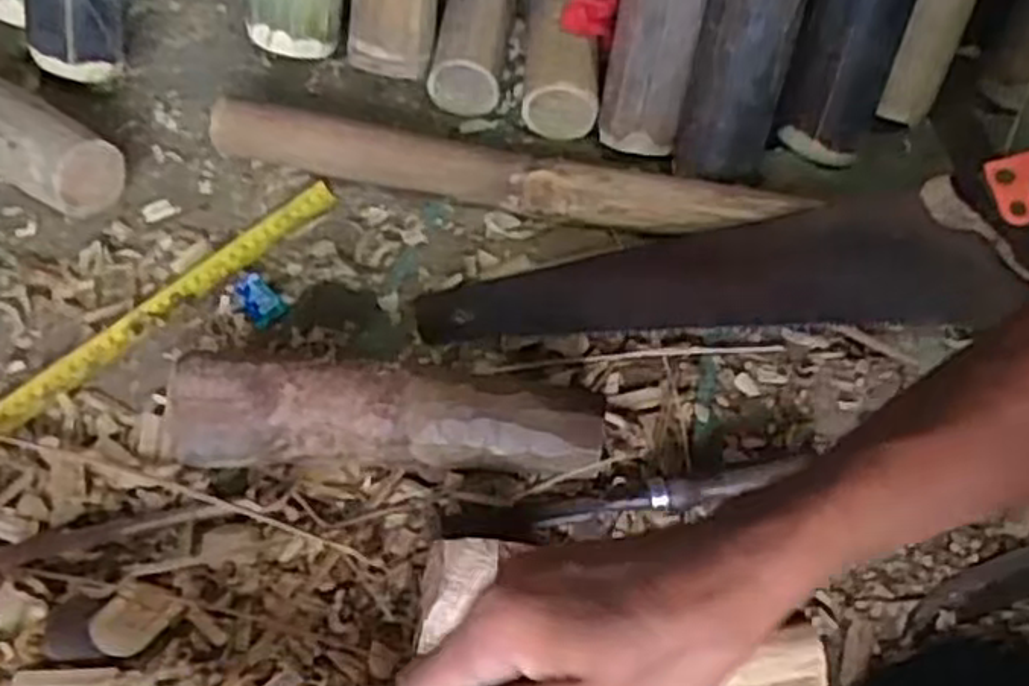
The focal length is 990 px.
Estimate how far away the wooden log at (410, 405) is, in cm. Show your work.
Edge pixels: (164, 408), (604, 430)
Real size ≈ 26.8 cm
Apparent size = √((604 − 164)² + (430 − 408)²) = 441 px
Distance = focal length × real size ÷ apparent size = 990 × 26.8 ÷ 441 = 60.2 cm
